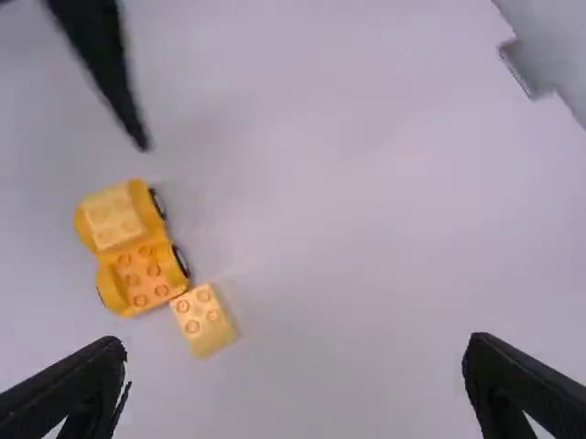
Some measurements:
1. sideways offset the car vs gripper
left by 0.114 metres
2. Is the small yellow brick on the gripper's right or left side?
left
3. How much more forward travel do the fingers need to be level with the car?
0.149 metres
4. 0.2 metres forward along the gripper axis — would that still leave it short of the small yellow brick? Write 1 for yes and 0 for no.
0
